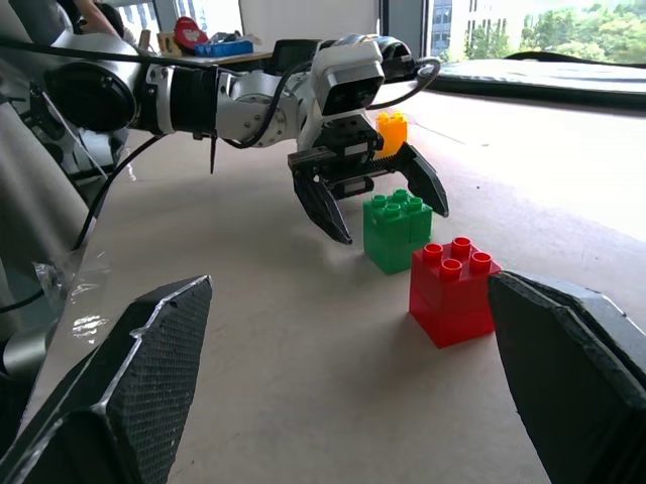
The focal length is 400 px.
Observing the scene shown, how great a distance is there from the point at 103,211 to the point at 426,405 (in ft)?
1.06

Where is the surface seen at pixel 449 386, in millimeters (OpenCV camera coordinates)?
(56, 61, 166)

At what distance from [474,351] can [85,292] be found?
0.23 metres

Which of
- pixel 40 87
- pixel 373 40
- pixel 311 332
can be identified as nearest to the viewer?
pixel 311 332

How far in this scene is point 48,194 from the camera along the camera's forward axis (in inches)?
29.79

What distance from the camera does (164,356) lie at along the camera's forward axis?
0.239ft

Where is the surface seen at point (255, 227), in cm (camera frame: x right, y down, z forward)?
(-4.6, -1.1, 31.0)

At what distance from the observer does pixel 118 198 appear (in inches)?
15.13

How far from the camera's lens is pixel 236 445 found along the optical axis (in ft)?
0.49

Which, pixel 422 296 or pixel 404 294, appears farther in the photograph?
pixel 404 294

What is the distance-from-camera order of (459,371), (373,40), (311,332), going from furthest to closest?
1. (373,40)
2. (311,332)
3. (459,371)

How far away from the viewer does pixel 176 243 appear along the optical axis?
0.30m

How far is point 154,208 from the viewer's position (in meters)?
0.36

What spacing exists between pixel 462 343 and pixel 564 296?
0.395 ft

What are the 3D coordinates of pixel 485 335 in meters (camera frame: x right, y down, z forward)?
(0.081, 0.045, 0.189)

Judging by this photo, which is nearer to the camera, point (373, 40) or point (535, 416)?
point (535, 416)

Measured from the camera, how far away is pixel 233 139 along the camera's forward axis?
36.6 cm

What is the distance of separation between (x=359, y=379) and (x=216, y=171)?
0.32 m

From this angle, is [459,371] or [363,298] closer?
[459,371]

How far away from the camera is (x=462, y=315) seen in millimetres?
178

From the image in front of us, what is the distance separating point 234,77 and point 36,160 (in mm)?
596

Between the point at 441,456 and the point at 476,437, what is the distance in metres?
0.02

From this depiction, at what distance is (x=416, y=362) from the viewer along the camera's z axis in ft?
0.59
